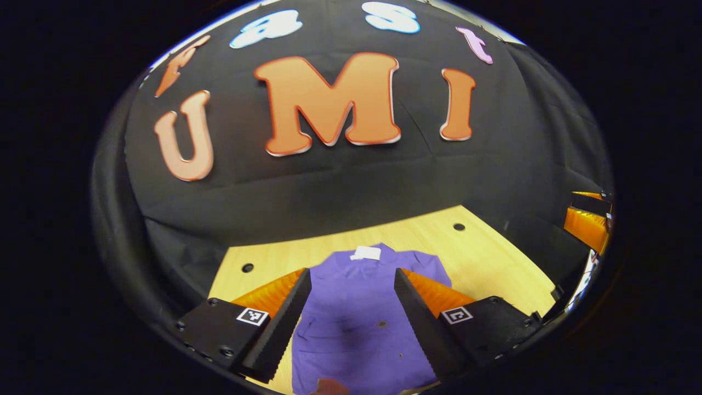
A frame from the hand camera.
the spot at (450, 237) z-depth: 24 inches
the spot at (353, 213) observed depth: 26 inches
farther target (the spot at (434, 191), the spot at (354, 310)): The spot at (434, 191)
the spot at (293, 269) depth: 22 inches
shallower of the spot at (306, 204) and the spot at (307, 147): The spot at (307, 147)
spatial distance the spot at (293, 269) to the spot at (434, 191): 25 inches
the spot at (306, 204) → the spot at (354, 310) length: 16 inches
